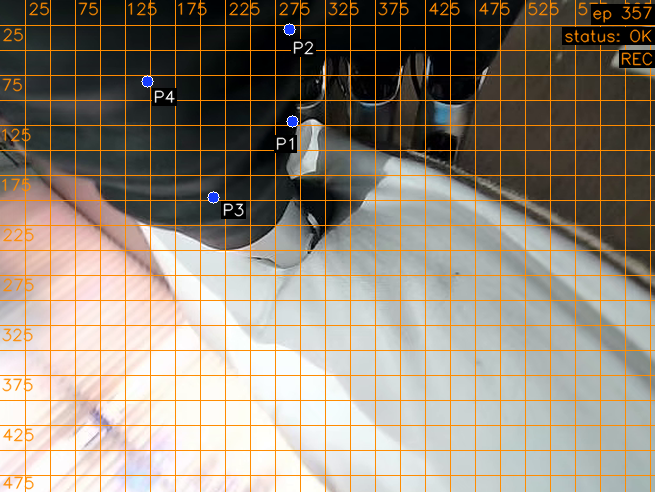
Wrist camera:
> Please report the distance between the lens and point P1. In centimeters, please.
8.5
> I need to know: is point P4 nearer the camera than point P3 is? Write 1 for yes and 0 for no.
1
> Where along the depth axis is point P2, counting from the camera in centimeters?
7.1
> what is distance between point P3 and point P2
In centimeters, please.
3.5
